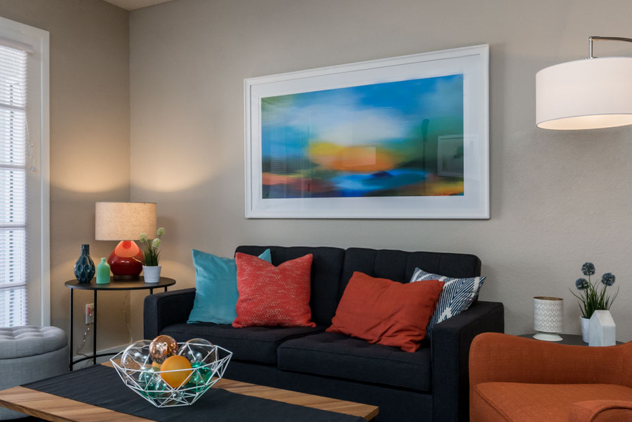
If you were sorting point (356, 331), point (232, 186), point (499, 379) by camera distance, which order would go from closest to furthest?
point (499, 379) → point (356, 331) → point (232, 186)

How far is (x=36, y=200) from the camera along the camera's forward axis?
377cm

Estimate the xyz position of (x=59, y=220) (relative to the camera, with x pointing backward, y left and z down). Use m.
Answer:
(-3.93, 1.75, 0.07)

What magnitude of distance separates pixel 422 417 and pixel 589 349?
71 cm

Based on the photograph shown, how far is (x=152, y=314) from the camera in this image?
3239mm

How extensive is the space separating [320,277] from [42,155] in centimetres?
203

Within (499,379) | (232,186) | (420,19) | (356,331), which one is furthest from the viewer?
(232,186)

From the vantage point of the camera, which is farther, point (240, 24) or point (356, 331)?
point (240, 24)

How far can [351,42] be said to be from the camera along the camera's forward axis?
12.0 ft

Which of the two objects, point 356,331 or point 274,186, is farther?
point 274,186

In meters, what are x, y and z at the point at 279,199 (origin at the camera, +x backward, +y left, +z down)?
(-3.84, 0.24, -0.07)

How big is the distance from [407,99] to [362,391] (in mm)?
1713

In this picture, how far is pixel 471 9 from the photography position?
3288 mm

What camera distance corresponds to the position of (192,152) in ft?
13.9

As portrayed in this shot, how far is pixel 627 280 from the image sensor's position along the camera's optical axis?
2.89 meters

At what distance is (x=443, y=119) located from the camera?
331 cm

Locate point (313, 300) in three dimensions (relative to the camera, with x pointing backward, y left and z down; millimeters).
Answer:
(-3314, 17, 517)

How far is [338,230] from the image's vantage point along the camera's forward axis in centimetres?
367

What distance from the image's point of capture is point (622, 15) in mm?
2938

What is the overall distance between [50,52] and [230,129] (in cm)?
129

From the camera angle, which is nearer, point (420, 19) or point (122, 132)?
point (420, 19)

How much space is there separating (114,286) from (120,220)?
0.53 meters

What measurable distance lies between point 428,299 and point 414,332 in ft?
0.57
